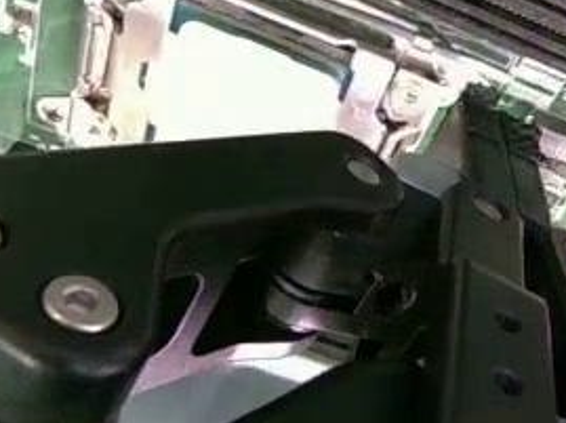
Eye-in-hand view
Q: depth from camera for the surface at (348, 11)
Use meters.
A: Approximately 0.183 m.
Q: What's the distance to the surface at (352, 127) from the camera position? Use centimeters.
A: The surface at (352, 127) sits about 19.9 cm away.
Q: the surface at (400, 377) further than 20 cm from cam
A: No
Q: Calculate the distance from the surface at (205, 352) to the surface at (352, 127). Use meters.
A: I get 0.106 m.
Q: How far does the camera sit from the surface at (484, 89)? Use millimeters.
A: 190 mm, roughly.
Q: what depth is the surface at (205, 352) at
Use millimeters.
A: Maybe 102 mm.
